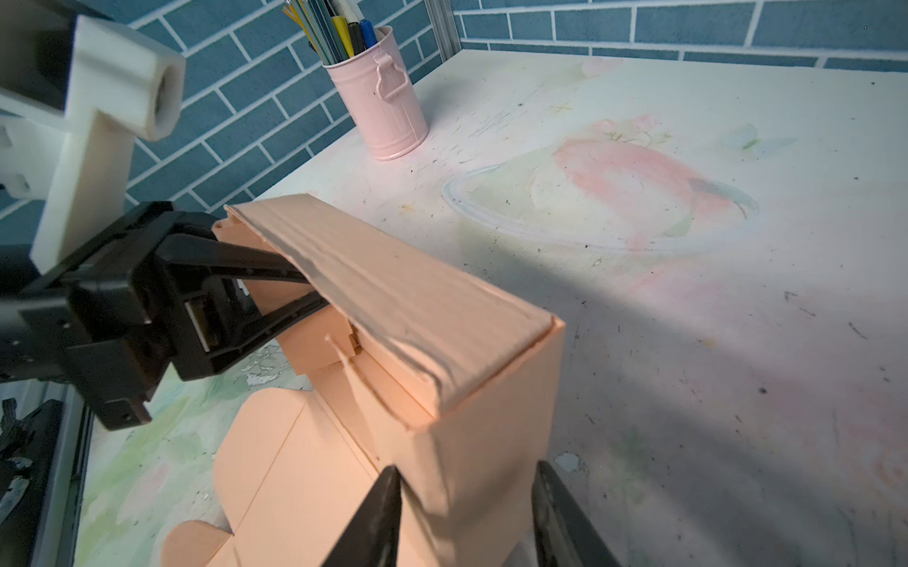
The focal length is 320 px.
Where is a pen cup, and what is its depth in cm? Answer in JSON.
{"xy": [370, 77], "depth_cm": 38.2}
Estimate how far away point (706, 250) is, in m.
0.23
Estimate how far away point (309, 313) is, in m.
0.18
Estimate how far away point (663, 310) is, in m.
0.21
